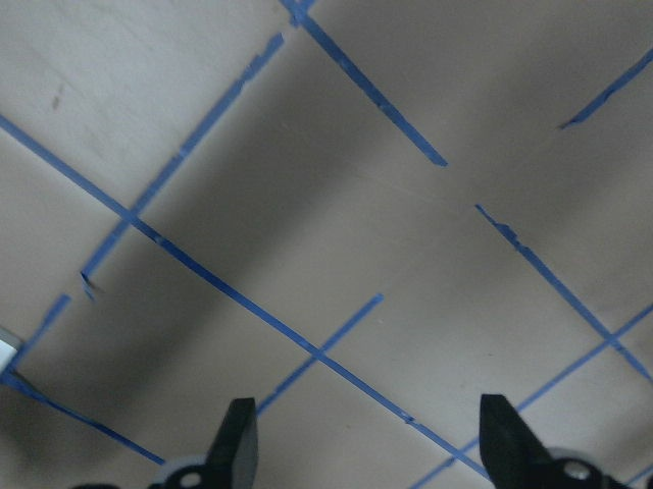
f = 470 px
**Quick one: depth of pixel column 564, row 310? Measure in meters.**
0.471

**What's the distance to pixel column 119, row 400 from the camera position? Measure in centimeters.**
50.8

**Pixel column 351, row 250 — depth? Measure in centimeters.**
45.8

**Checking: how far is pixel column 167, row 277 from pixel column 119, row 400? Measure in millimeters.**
155

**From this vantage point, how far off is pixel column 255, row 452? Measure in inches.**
5.7

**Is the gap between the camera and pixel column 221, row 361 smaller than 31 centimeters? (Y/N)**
N

